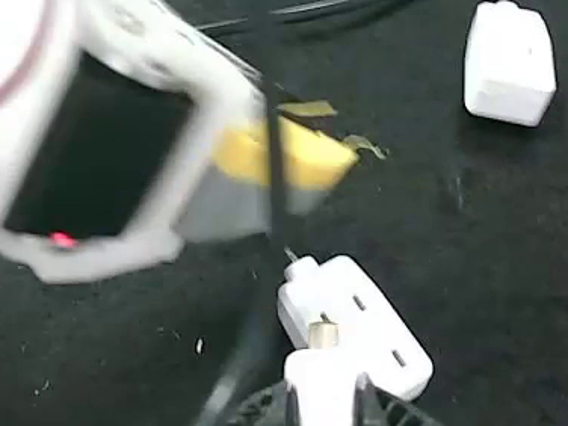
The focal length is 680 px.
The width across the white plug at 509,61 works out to 3.2 cm.
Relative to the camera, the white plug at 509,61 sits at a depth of 25.1 cm.
